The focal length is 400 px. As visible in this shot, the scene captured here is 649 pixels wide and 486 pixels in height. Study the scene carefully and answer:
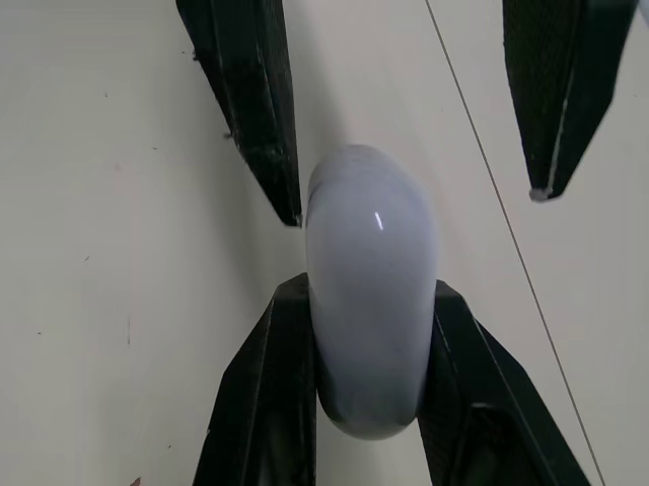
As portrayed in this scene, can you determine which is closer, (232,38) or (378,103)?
(232,38)

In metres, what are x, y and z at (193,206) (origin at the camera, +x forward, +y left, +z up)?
(0.164, 0.055, 0.016)

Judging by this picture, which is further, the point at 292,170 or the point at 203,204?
the point at 203,204

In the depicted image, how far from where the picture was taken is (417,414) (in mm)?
71

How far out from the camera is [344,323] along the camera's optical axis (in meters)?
0.062

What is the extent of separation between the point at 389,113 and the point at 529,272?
0.429 feet

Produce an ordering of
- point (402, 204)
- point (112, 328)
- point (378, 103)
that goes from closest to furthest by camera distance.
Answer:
point (402, 204), point (112, 328), point (378, 103)

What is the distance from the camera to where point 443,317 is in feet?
0.226

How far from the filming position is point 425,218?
2.57 inches

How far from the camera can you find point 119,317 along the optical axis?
138 mm

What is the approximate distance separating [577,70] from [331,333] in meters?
0.060

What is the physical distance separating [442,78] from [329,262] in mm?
254

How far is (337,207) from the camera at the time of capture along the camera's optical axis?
0.062 metres

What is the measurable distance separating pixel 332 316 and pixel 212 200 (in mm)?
120

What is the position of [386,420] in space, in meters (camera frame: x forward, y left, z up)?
(0.067, -0.010, -0.030)

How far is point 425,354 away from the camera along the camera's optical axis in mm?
66

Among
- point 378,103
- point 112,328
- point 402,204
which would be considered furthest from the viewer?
point 378,103

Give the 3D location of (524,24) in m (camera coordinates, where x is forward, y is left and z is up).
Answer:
(0.080, -0.040, 0.045)

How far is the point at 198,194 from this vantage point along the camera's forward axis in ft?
0.547

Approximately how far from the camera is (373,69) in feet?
0.809

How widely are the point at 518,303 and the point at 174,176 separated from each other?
198 millimetres

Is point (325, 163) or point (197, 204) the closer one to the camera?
point (325, 163)

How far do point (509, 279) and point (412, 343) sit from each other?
0.196 metres
